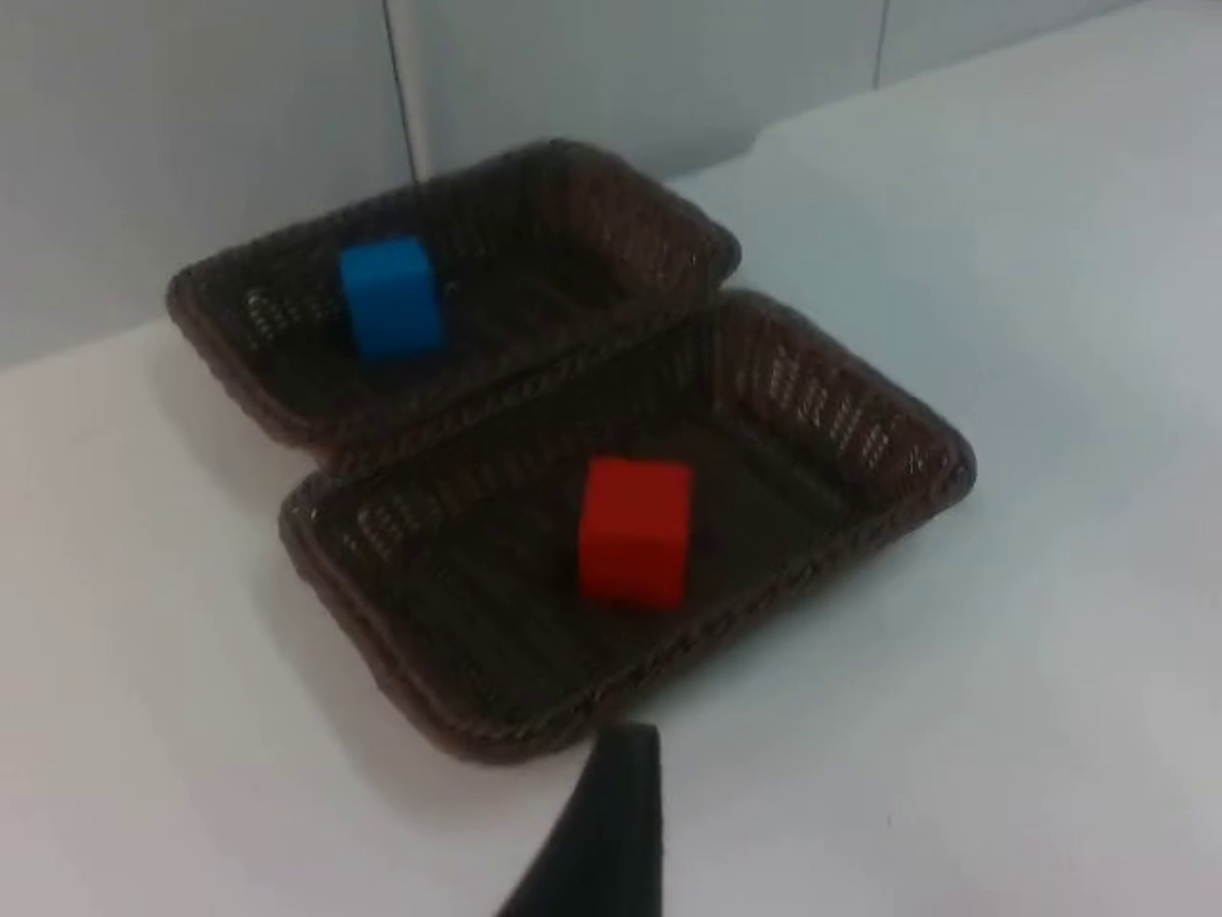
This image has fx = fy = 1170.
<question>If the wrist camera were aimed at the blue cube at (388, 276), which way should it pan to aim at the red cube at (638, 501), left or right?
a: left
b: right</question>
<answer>b</answer>
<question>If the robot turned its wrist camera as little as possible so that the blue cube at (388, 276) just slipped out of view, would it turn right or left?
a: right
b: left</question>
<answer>a</answer>
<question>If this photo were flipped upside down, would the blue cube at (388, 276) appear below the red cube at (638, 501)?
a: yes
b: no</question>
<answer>a</answer>
